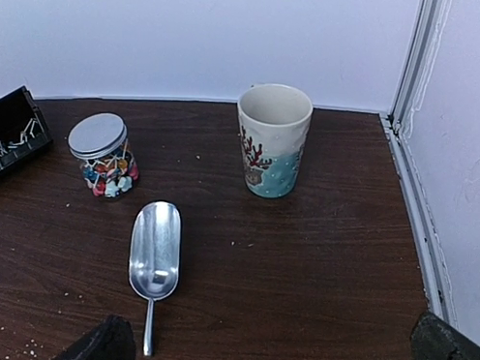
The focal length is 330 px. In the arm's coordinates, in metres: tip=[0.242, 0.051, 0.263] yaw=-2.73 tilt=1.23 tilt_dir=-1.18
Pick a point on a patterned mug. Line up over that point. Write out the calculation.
Patterned mug: at (274, 140)
Where the gripper would land: below the image
Error right in the image ≈ 0.013 m
Error up in the image ≈ 0.266 m
Image right, in the arm's axes = (cos(yaw), sin(yaw)) = (cos(-2.73), sin(-2.73)) = (-0.916, -0.400)
Image up, in the arm's axes = (-sin(yaw), cos(yaw)) = (0.400, -0.916)
Move = error right * image right + error up * image up = 0.013 * (-0.916, -0.400) + 0.266 * (0.400, -0.916) = (0.094, -0.249) m
New position = tip + move = (0.242, 0.051) + (0.094, -0.249) = (0.336, -0.198) m
Length of the move = sqrt(0.094^2 + (-0.249)^2) = 0.266 m
Already lined up (within 0.02 m)? 0.266 >= 0.02, so no
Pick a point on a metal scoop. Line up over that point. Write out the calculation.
Metal scoop: at (155, 247)
Where the gripper would land: below the image
Error right in the image ≈ -0.121 m
Error up in the image ≈ 0.161 m
Image right, in the arm's axes = (cos(yaw), sin(yaw)) = (cos(-2.73), sin(-2.73)) = (-0.916, -0.400)
Image up, in the arm's axes = (-sin(yaw), cos(yaw)) = (0.400, -0.916)
Move = error right * image right + error up * image up = -0.121 * (-0.916, -0.400) + 0.161 * (0.400, -0.916) = (0.175, -0.099) m
New position = tip + move = (0.242, 0.051) + (0.175, -0.099) = (0.417, -0.048) m
Length of the move = sqrt(0.175^2 + (-0.099)^2) = 0.201 m
Already lined up (within 0.02 m)? 0.201 >= 0.02, so no
